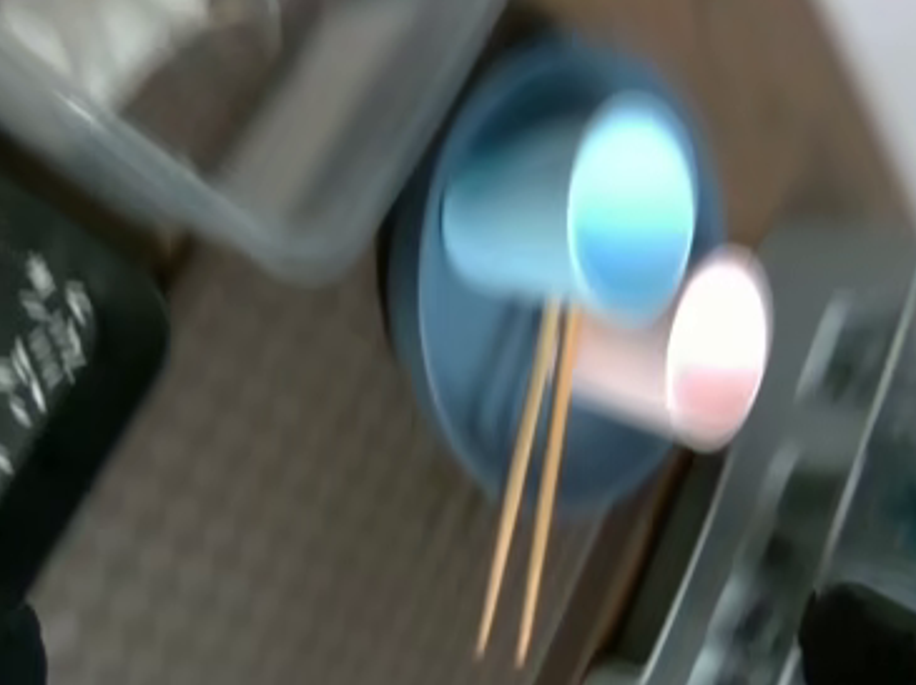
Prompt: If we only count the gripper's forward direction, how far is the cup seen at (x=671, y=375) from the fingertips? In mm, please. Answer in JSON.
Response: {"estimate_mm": 248}

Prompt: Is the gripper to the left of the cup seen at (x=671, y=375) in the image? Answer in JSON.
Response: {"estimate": true}

